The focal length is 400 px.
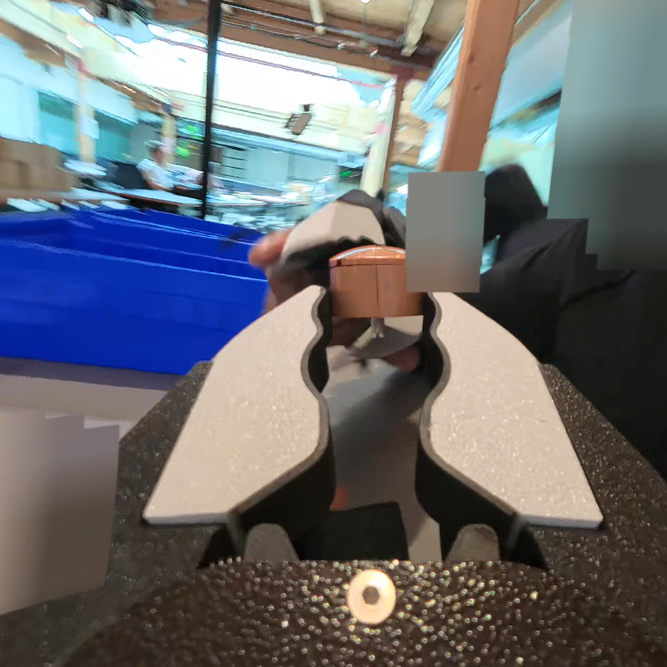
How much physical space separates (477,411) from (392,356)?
0.290m

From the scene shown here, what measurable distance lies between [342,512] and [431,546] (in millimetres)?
54

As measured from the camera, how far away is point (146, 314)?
355mm

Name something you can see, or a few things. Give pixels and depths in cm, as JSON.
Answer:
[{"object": "heavy wooden post", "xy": [488, 28], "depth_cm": 150.5}, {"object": "block", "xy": [375, 289], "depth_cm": 12.5}]

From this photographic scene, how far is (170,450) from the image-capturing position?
0.076m

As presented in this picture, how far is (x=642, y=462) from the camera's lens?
0.065 m

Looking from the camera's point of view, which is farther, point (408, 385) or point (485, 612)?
point (408, 385)

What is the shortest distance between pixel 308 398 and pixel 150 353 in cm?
32.6

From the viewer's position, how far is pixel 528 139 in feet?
14.827

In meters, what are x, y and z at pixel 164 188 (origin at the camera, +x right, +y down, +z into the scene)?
(-1.905, -1.670, 4.841)

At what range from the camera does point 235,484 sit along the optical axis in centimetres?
6.9

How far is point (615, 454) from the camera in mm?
67

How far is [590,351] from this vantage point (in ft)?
0.984

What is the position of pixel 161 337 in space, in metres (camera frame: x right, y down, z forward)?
(-0.145, 0.004, 0.365)

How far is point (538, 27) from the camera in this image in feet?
12.506
